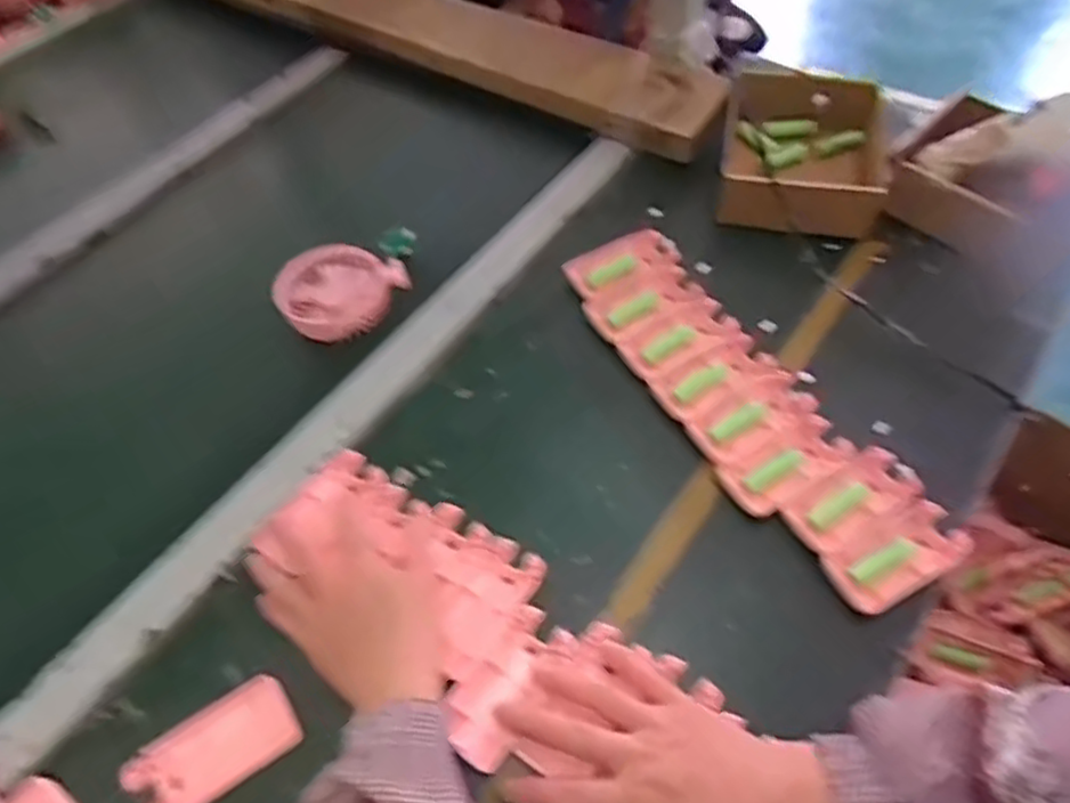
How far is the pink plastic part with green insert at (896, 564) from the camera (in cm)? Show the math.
Opposite edges: (846, 603), (964, 530)
Actual size ≈ 9.3 cm
Size in pixels = √((964 − 846)² + (603 − 530)²) = 139 px
Focal length ≈ 740 px
Depth = focal length × actual size / size in pixels = 740 × 9.3 / 139 = 49.5 cm
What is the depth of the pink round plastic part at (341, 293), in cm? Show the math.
Opposite edges: (271, 285), (412, 285)
Actual size ≈ 12.4 cm
Size in pixels = 412 − 271 = 141 px
Depth = focal length × actual size / size in pixels = 740 × 12.4 / 141 = 65.1 cm
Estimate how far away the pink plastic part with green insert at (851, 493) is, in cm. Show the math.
Opposite edges: (798, 537), (902, 465)
Actual size ≈ 8.9 cm
Size in pixels = √((902 − 798)² + (537 − 465)²) = 126 px
Depth = focal length × actual size / size in pixels = 740 × 8.9 / 126 = 52.3 cm
